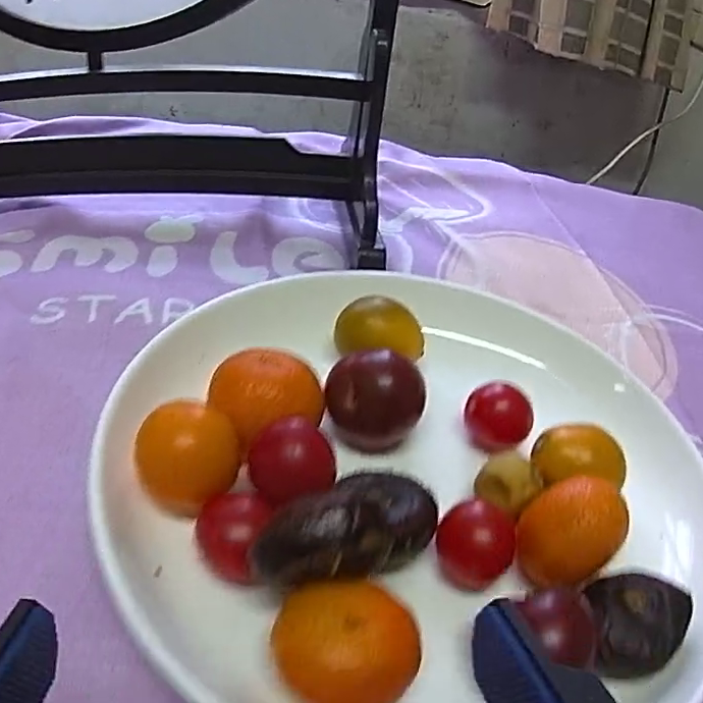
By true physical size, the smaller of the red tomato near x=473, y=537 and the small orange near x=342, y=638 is the red tomato.
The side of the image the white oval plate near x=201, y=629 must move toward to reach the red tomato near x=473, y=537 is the right.
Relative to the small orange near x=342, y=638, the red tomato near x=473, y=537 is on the right in the image.
